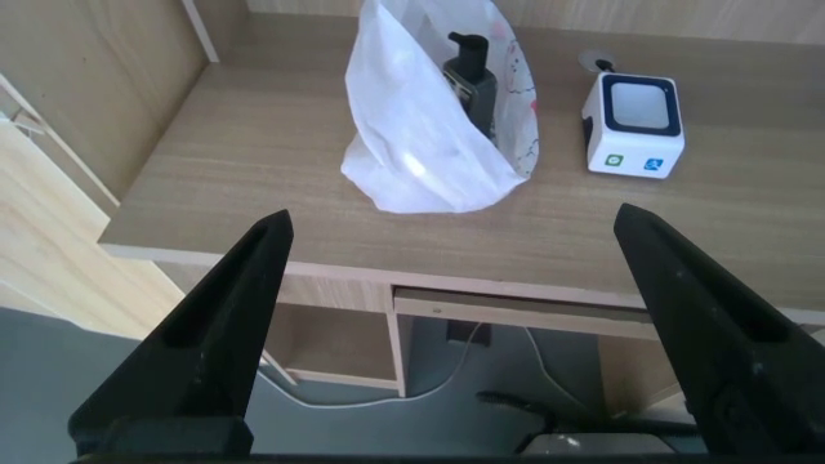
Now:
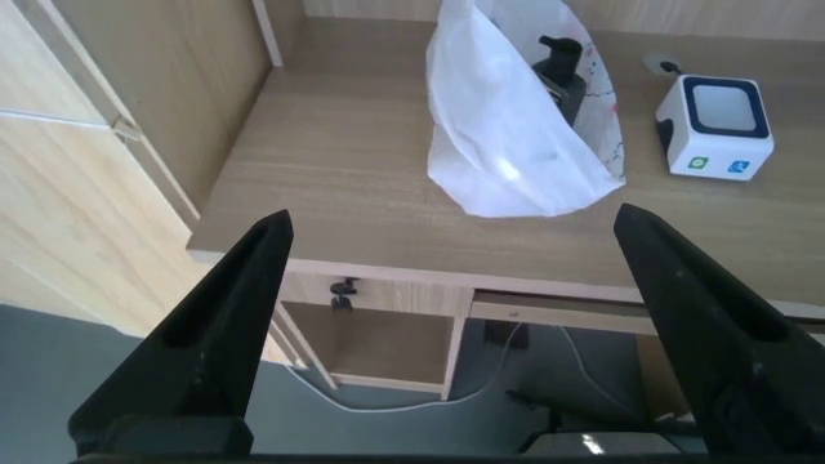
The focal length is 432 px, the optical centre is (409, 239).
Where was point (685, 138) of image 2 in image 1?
[599, 136]
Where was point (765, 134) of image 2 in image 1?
[676, 132]
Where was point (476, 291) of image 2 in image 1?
[394, 288]
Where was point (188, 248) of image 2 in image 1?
[100, 242]
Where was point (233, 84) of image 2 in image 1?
[163, 79]
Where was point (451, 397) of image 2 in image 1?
[409, 394]
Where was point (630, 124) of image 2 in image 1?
[555, 121]
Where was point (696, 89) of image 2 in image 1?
[614, 87]
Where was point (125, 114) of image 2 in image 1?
[27, 107]
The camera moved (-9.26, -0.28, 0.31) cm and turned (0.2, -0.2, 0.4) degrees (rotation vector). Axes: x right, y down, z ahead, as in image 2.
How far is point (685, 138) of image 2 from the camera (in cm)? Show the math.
In image 1: (599, 136)
Lens distortion: small
Without the rotation = (599, 136) rotated by (-0.2, 0.2, -0.4) degrees = (600, 136)
Shift in x = 600 - 685 = -85 px
Pixels from centre = 600 - 409 = 191 px
Depth = (focal length * move right - pixels from centre * move ahead) / shift = (432 * (-9.26) - 191 * 0.31) / (-85) = (-4000.32 - 59.21) / (-85) = -4059.53 / (-85) = 47.8 cm
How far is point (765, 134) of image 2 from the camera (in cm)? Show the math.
In image 1: (676, 132)
Lens distortion: small
Without the rotation = (676, 132) rotated by (-0.2, 0.2, -0.4) degrees = (677, 132)
Shift in x = 677 - 765 = -88 px
Pixels from centre = 677 - 409 = 268 px
Depth = (focal length * move right - pixels from centre * move ahead) / shift = (432 * (-9.26) - 268 * 0.31) / (-88) = (-4000.32 - 83.08) / (-88) = -4083.4 / (-88) = 46.4 cm
